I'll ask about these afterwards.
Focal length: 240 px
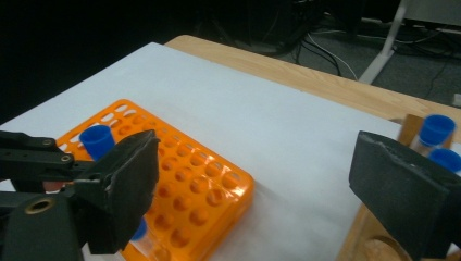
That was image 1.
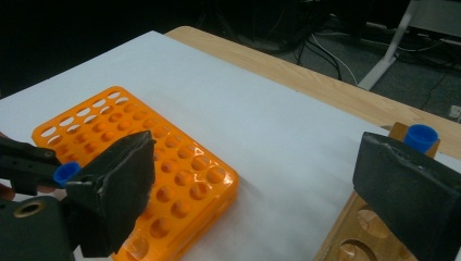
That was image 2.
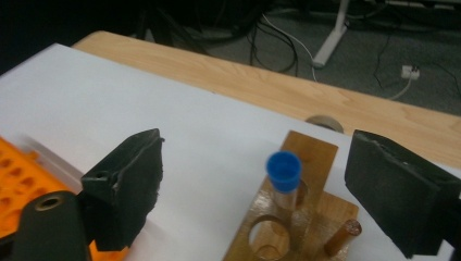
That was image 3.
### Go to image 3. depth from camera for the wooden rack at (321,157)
Somewhere near 15.5cm.

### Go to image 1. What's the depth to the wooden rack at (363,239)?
The wooden rack at (363,239) sits about 21.0cm away.

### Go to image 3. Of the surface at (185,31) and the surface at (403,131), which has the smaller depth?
Looks like the surface at (403,131).

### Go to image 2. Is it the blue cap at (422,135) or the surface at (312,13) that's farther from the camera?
The surface at (312,13), by depth.

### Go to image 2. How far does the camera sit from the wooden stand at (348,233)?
It's roughly 15.1cm from the lens.

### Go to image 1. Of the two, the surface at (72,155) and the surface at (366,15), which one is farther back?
The surface at (366,15) is the farther one.

